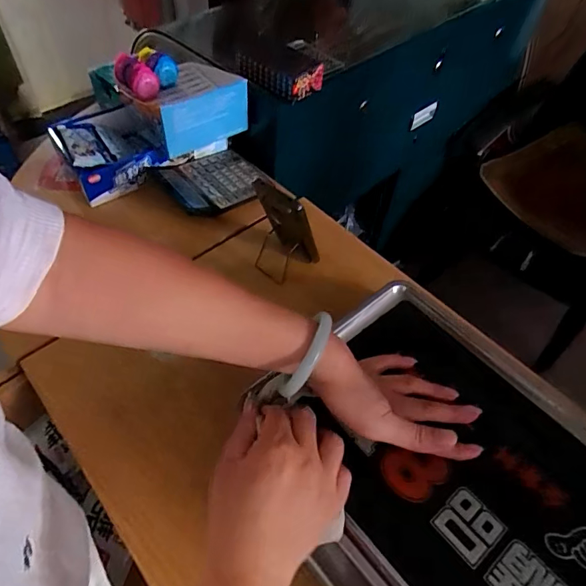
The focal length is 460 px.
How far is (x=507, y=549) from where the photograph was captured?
0.374 m

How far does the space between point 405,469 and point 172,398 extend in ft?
0.928

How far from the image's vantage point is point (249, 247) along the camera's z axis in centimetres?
73.3

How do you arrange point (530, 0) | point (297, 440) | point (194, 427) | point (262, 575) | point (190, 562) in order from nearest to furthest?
point (262, 575) → point (297, 440) → point (190, 562) → point (194, 427) → point (530, 0)

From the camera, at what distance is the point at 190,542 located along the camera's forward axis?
17.85 inches

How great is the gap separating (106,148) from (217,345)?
57.4cm

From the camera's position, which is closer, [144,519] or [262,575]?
[262,575]

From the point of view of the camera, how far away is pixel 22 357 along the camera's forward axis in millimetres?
568

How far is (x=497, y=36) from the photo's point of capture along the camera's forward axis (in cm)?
119.8

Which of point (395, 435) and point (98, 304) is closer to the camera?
point (98, 304)

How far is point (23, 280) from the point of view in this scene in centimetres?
27.6

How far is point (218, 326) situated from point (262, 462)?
102 millimetres

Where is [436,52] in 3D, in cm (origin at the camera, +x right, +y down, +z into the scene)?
(31.3, -52.8, 99.8)

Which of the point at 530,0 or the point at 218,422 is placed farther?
the point at 530,0

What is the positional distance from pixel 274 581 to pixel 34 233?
272 mm

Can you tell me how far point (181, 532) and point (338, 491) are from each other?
206 mm

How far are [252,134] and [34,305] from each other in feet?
2.081

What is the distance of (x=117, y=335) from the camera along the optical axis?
0.325 m

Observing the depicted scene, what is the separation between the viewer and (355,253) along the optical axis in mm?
696

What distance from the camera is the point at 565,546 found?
0.379m

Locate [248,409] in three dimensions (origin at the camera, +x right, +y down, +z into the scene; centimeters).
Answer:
(-3.8, 9.8, 38.4)

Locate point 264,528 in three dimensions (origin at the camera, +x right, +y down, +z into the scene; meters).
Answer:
(-0.020, 0.155, 0.306)

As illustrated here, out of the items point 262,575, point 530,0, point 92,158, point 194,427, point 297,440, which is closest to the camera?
point 262,575
